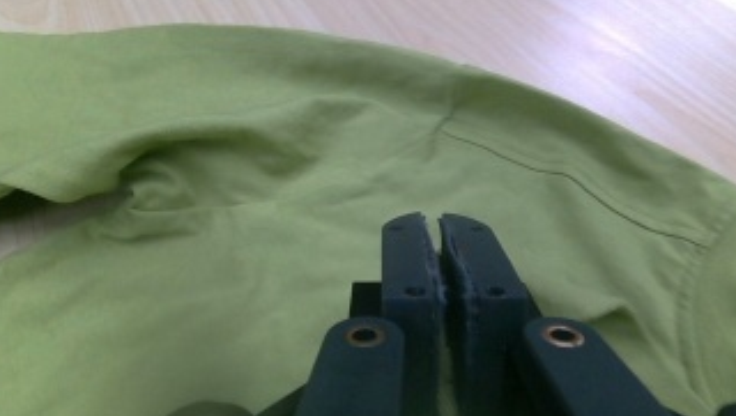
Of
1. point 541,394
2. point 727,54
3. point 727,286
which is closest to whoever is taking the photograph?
point 541,394

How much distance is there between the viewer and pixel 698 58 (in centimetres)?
24.1

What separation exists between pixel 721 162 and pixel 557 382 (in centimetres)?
19.3

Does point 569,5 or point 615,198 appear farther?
point 569,5

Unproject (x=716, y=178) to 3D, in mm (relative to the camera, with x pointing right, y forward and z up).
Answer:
(129, 180, 11)

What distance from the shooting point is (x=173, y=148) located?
18.0 centimetres

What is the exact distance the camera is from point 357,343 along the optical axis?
0.071m

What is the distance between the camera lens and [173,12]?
268mm

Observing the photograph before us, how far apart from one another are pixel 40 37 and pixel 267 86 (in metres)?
0.122

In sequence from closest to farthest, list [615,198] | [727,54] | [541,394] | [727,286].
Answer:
1. [541,394]
2. [727,286]
3. [615,198]
4. [727,54]

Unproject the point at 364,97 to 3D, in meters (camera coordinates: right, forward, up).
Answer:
(-0.001, 0.227, 0.049)

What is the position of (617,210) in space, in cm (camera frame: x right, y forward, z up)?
(9.4, 18.3, -0.1)

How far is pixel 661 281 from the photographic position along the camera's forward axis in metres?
0.166

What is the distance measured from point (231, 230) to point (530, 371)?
0.138m

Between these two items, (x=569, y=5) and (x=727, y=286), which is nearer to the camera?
(x=727, y=286)

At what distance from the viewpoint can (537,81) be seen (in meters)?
0.232

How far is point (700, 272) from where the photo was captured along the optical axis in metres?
0.166

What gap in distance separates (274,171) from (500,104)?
97 mm

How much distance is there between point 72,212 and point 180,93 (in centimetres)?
7.1

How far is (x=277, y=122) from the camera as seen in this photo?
7.48 inches

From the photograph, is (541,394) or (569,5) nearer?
(541,394)

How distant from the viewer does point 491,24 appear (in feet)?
0.845

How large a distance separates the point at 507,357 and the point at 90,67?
240mm
